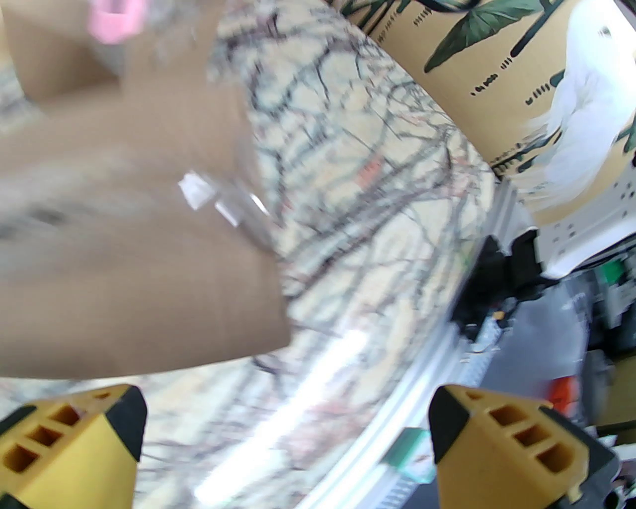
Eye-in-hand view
Report the depth value at point column 509, row 189. (Unit: centimeters) Tell me briefly. I'd say 59.9 cm.
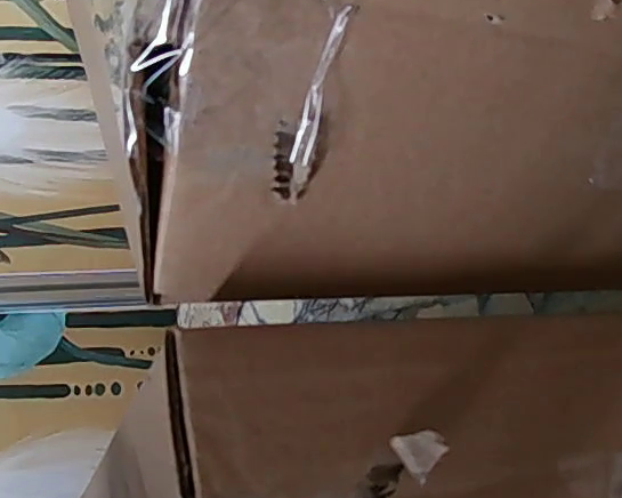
Report the depth value at point column 619, row 31. (Unit: centimeters) Tell me briefly. I'd say 17.9 cm.
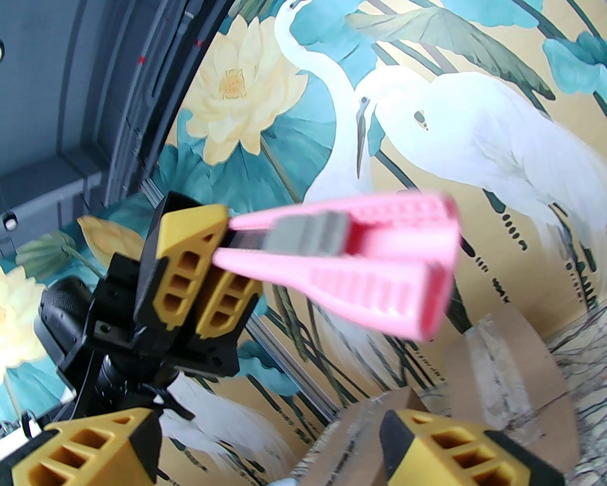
Report the depth value at point column 194, row 262. (Unit: centimeters) Tell me briefly. I'd say 15.0 cm.
